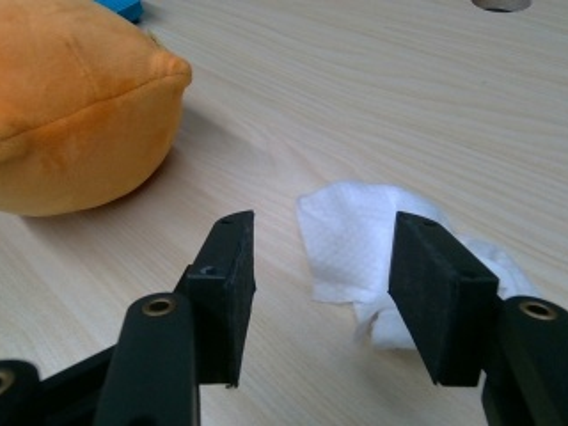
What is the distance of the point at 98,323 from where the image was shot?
7.13 inches

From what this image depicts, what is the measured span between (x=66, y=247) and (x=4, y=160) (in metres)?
0.073

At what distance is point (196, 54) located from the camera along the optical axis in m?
0.329

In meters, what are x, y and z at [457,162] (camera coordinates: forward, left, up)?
(0.223, -0.101, 0.029)

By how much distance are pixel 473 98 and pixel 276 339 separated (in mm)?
207

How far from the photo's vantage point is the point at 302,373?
158 millimetres

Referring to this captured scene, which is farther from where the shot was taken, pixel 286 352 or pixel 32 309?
pixel 32 309

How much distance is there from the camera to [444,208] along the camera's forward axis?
8.02 inches

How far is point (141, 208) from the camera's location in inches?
8.83

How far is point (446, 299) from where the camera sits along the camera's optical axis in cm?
7.2

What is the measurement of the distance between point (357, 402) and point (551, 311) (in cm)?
10.4

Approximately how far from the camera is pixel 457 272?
7.1cm

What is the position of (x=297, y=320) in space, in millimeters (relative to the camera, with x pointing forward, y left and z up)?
(173, -6, -48)

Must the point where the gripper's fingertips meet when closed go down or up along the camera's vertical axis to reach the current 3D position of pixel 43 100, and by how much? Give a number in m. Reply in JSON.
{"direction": "up", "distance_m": 0.052}

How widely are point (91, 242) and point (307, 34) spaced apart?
0.245 meters

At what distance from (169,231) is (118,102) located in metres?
0.072

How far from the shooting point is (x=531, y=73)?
0.884 feet

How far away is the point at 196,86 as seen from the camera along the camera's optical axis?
29.9 cm

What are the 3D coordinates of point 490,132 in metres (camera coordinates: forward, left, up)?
(0.236, -0.127, 0.050)

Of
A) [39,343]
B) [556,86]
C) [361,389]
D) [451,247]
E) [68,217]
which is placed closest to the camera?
[451,247]

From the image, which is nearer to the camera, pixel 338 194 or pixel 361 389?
pixel 361 389

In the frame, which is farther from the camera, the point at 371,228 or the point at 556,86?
the point at 556,86

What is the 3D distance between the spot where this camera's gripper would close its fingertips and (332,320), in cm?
7.3

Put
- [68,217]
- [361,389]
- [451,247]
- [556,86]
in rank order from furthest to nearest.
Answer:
[556,86] → [68,217] → [361,389] → [451,247]

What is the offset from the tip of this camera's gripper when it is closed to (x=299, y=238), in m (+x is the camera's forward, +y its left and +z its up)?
(0.088, 0.001, -0.007)

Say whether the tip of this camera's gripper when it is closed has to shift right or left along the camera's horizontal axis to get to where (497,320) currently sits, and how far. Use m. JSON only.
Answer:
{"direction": "right", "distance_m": 0.028}

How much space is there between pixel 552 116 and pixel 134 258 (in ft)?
0.870
